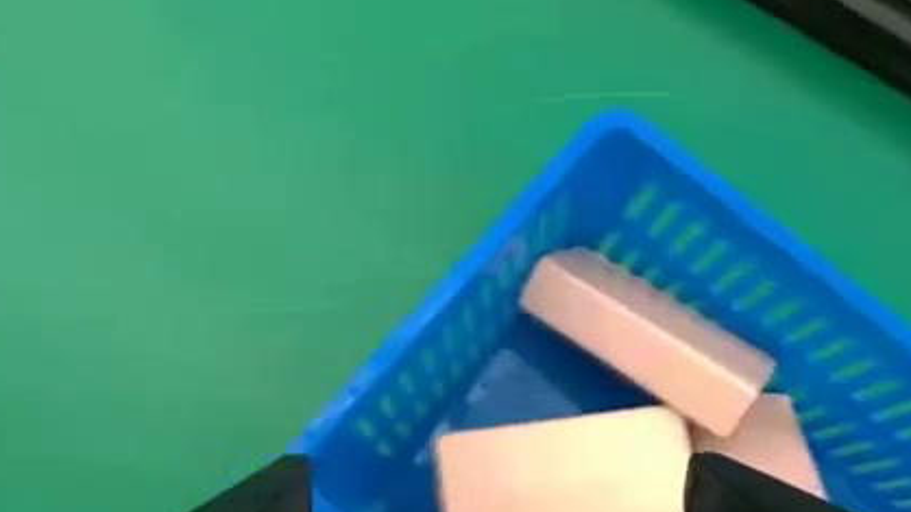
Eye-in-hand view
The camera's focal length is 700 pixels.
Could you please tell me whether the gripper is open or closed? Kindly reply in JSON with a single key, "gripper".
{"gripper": "open"}
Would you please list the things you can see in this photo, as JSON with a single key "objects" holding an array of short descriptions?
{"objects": ["blue plastic basket with slotted sides", "pale pinkish-beige blocks", "green surface", "dark gripper fingertips", "dark object in the top right corner"]}
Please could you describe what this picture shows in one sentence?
A blue plastic basket with slotted sides sits on a green surface and holds several pale pinkish-beige blocks, with two dark gripper fingertips visible at the bottom edge.
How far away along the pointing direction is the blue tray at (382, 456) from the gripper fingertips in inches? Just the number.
2.1
